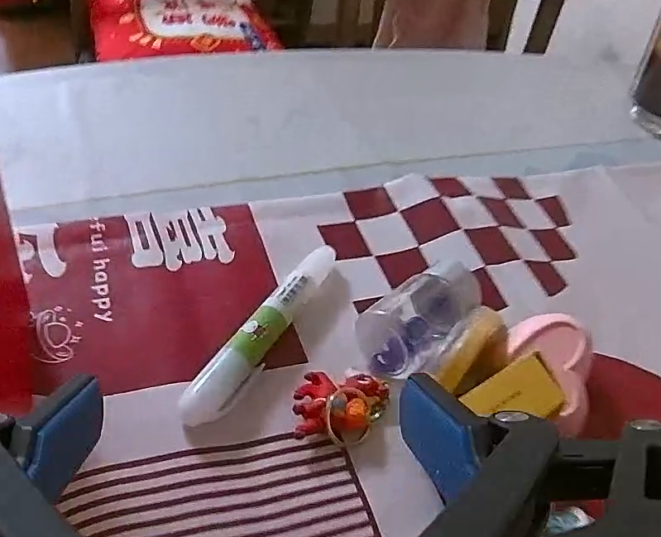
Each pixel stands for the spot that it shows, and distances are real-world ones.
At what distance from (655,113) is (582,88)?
9.1 centimetres

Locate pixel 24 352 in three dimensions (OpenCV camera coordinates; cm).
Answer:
(-14.2, 4.1, 26.4)

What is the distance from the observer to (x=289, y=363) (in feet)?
1.057

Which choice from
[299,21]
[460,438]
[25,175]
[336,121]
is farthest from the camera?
[299,21]

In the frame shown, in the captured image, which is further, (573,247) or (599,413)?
(573,247)

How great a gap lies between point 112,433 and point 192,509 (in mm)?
54

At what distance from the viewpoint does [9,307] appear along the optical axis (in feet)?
0.782

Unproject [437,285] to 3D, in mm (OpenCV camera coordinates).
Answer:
(57, 10, 331)

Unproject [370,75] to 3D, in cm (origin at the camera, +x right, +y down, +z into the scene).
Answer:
(4.0, -18.0, 56.6)

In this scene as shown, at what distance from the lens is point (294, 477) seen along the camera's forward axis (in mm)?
278

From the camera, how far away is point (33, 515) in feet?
0.222

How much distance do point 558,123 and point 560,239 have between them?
0.186m

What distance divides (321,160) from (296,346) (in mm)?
175

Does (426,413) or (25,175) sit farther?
(25,175)

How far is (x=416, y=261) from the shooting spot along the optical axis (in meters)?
0.395

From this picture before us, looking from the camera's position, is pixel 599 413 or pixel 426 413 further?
pixel 599 413

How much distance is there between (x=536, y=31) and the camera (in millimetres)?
1073

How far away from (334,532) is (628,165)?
17.92 inches

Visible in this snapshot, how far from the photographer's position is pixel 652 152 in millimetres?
580

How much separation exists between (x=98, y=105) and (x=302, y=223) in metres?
0.201

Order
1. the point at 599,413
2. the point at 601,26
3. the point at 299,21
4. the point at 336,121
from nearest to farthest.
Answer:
the point at 599,413 → the point at 336,121 → the point at 601,26 → the point at 299,21

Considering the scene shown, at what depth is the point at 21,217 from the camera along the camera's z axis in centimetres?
35.8

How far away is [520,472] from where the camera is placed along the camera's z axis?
8.7 centimetres
